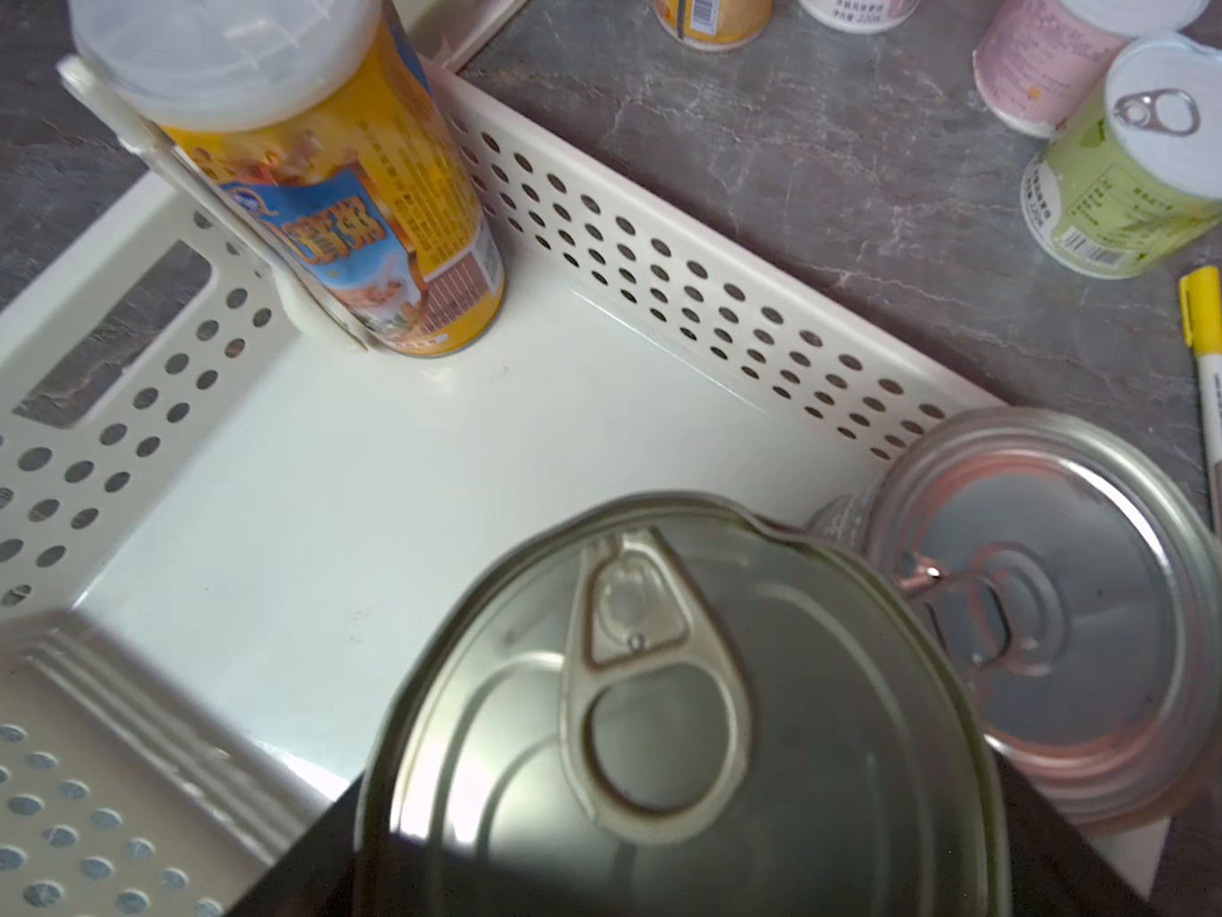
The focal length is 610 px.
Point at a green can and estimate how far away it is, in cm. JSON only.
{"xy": [1176, 140], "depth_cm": 24.1}
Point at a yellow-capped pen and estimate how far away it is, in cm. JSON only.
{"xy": [1200, 288], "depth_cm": 28.0}
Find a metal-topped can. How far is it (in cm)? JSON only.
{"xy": [1049, 555], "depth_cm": 14.3}
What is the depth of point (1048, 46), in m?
0.28
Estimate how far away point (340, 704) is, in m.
0.23
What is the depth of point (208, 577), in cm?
23.6
